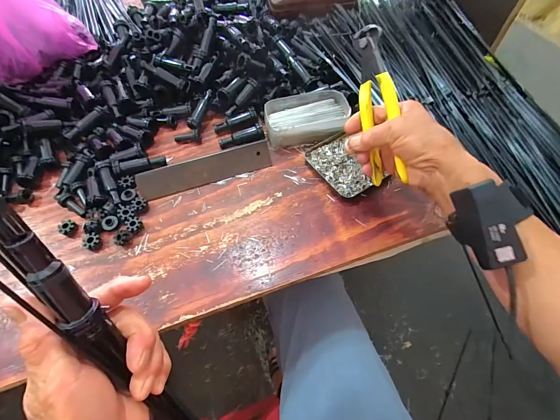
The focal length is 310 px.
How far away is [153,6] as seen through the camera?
588 mm

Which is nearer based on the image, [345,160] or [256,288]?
[256,288]

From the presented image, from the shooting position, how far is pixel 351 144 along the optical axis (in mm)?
341

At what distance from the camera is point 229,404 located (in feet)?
2.977

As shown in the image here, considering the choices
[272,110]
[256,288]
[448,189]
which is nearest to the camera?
[448,189]

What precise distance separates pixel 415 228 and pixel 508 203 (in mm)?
125

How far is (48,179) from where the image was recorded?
1.348 ft

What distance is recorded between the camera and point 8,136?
0.403 meters

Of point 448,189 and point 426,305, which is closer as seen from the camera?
point 448,189

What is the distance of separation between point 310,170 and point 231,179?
108mm

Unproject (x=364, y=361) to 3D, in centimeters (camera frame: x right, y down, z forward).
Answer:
(11.7, 21.0, 42.3)

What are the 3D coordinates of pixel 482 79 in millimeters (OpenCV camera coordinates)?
(289, -187, 437)

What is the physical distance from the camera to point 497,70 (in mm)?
449

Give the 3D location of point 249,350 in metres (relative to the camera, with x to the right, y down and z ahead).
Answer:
(-0.099, 0.448, 0.977)

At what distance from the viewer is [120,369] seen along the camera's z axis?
0.213 m

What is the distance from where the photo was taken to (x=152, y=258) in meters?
0.359

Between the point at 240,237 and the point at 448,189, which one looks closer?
the point at 448,189

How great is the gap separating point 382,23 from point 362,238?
13.58 inches

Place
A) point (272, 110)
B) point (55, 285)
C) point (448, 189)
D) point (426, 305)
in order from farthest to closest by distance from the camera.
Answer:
point (426, 305) > point (272, 110) > point (448, 189) > point (55, 285)

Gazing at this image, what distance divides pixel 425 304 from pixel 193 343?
2.447 ft

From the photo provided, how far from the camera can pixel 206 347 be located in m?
0.967

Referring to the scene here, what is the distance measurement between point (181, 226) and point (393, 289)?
2.823 feet

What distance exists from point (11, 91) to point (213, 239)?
0.350 metres
